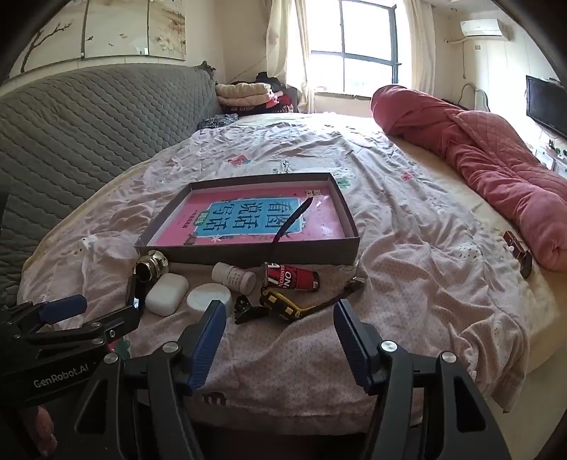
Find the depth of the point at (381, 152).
approx. 61.7 centimeters

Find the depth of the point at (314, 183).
approx. 42.4 centimeters

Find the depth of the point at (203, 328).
approx. 8.9 centimeters

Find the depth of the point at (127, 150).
approx. 69.7 centimeters

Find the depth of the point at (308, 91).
approx. 220.0 centimeters

